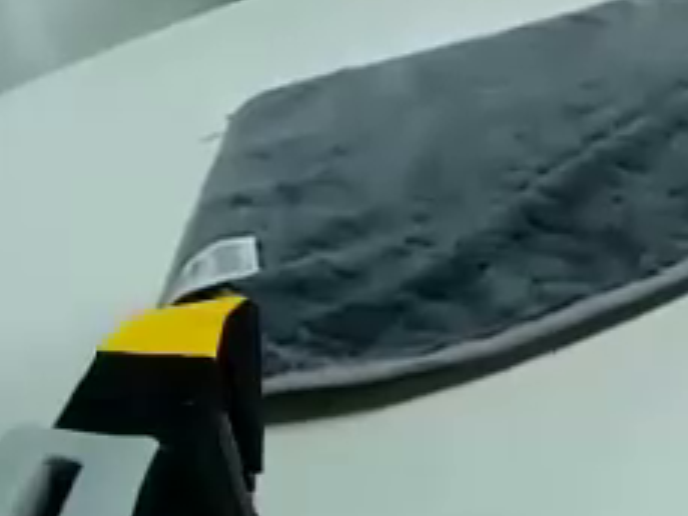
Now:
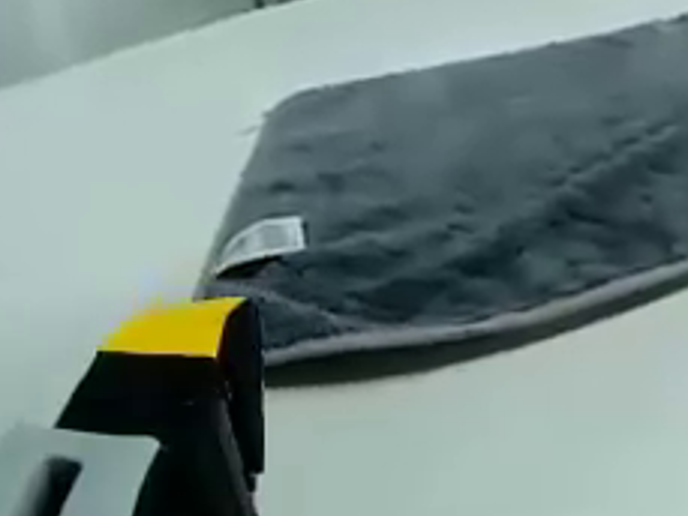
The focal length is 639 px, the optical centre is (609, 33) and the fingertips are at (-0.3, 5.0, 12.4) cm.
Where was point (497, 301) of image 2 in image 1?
[457, 327]
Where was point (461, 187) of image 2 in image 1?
[420, 195]
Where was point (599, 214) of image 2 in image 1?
[565, 222]
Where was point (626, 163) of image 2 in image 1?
[593, 161]
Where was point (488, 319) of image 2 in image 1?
[447, 348]
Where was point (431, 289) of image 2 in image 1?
[386, 315]
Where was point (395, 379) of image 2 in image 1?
[353, 415]
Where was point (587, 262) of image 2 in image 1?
[553, 280]
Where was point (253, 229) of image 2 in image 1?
[208, 251]
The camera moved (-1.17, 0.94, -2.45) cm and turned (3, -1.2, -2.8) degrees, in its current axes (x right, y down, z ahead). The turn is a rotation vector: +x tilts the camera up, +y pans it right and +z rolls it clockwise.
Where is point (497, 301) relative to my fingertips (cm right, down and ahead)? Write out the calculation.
In image 1: (457, 327)
Lens distortion: too large to triangulate
Depth by eye ≈ 21.8 cm
Right of the camera ≈ -4.1 cm
Down from the camera ≈ 9.9 cm
From the fingertips = (right, down, depth) - fingertips = (-4.1, 9.9, 21.8) - (-0.3, 5.0, 12.4) = (-3.8, 4.9, 9.4) cm
Between the fingers? no
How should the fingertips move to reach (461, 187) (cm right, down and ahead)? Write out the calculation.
In image 1: (420, 195)
Lens distortion: too large to triangulate
Depth by eye ≈ 30.7 cm
Right of the camera ≈ -7.4 cm
Down from the camera ≈ 7.7 cm
From the fingertips = (right, down, depth) - fingertips = (-7.4, 7.7, 30.7) - (-0.3, 5.0, 12.4) = (-7.1, 2.7, 18.3) cm
Between the fingers? no
